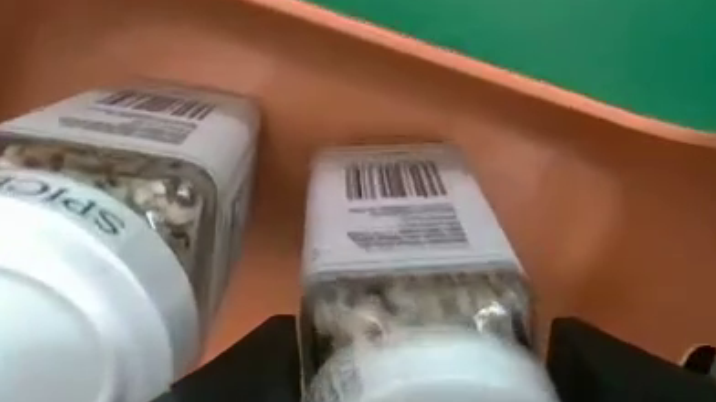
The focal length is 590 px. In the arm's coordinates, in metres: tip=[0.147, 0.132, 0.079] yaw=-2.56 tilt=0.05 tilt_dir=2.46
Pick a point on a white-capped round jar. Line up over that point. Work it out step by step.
White-capped round jar: at (410, 254)
Spot straight below the gripper: (429, 338)
Error right in the picture ≈ -0.004 m
Error up in the picture ≈ 0.017 m
Picture right, in the arm's axes = (cos(yaw), sin(yaw)) = (cos(-2.56), sin(-2.56)) = (-0.836, -0.549)
Picture up, in the arm's axes = (-sin(yaw), cos(yaw)) = (0.549, -0.836)
Move = error right × picture right + error up × picture up = -0.004 × (-0.836, -0.549) + 0.017 × (0.549, -0.836) = (0.013, -0.012) m
New position = tip + move = (0.147, 0.132) + (0.013, -0.012) = (0.160, 0.120) m
Length of the move = √(0.013² + (-0.012)²) = 0.018 m
Already lined up (within 0.02 m)? 0.018 < 0.02, so yes
